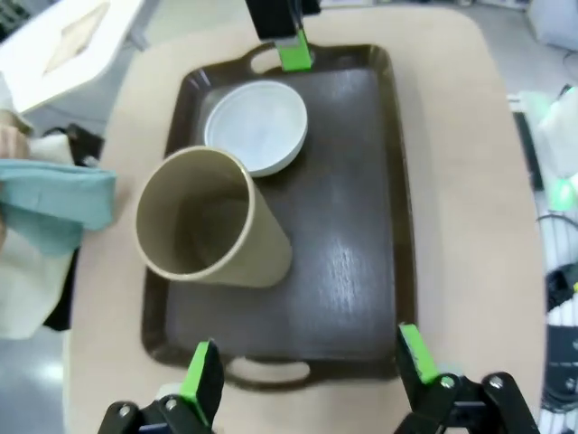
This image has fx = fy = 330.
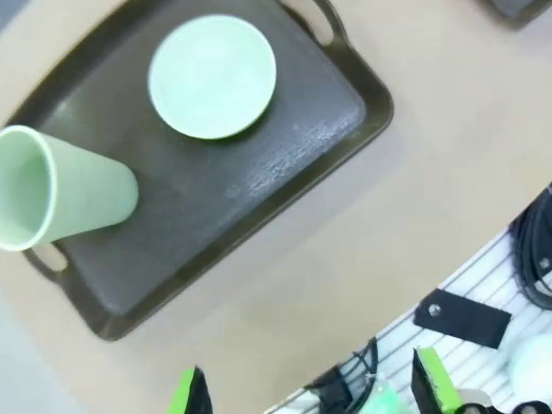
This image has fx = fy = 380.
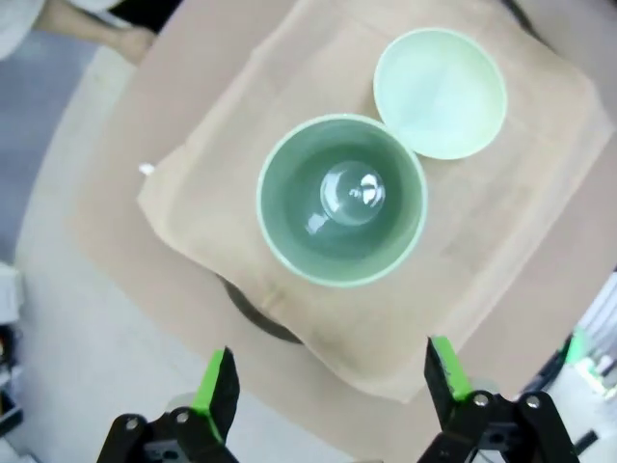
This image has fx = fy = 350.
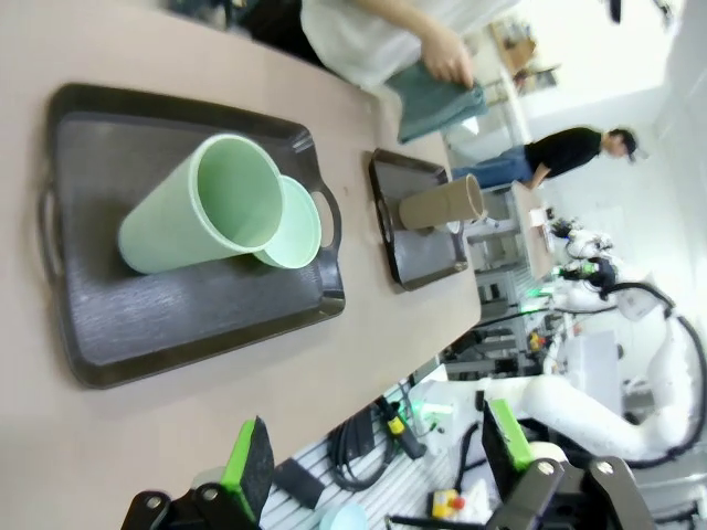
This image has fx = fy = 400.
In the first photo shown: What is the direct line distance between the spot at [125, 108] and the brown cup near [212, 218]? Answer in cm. About 32.6 cm.
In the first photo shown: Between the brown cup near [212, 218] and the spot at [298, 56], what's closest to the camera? The spot at [298, 56].
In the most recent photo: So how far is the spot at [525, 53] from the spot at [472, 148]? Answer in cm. About 130.3 cm.
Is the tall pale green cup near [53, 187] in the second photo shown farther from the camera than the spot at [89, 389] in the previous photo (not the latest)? No.
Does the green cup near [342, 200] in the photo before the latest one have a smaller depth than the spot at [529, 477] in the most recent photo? No.
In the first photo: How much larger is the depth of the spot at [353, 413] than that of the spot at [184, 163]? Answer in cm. About 6.8 cm.
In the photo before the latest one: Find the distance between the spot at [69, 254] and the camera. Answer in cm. About 143.3 cm.
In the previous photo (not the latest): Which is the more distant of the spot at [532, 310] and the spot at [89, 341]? The spot at [89, 341].
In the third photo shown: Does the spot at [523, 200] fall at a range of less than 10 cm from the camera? No.
